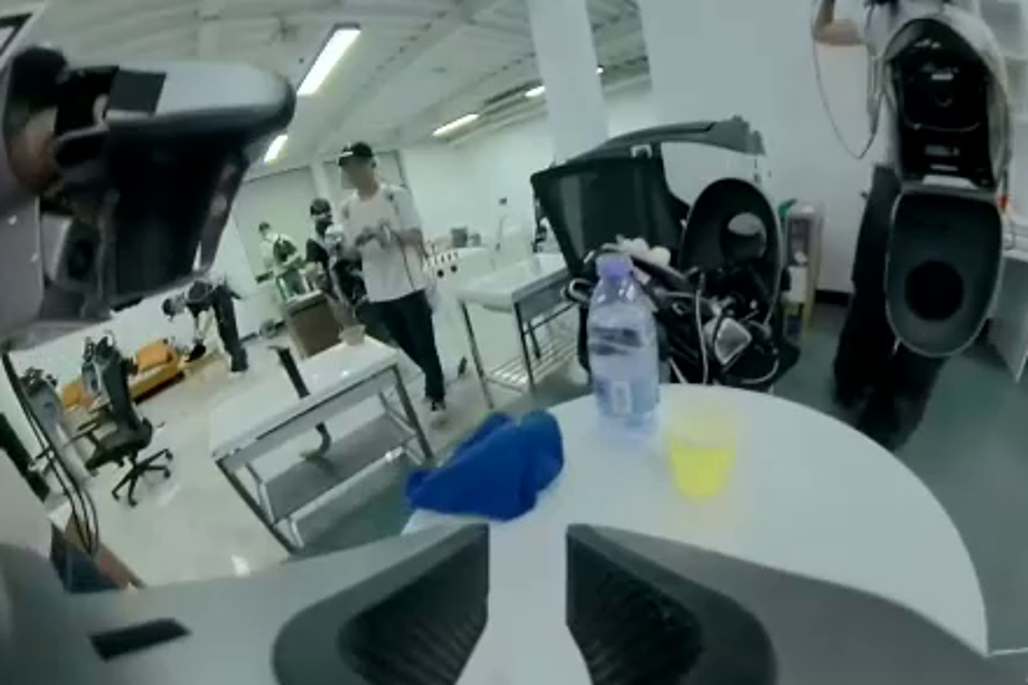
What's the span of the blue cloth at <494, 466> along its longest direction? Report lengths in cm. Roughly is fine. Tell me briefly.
The length of the blue cloth at <494, 466> is about 14 centimeters.
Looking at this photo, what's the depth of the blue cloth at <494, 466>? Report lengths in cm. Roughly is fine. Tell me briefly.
The blue cloth at <494, 466> lies at roughly 30 centimeters from the camera.
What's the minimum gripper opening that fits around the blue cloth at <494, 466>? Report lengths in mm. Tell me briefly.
The real-world width of the blue cloth at <494, 466> is close to 85 millimeters.
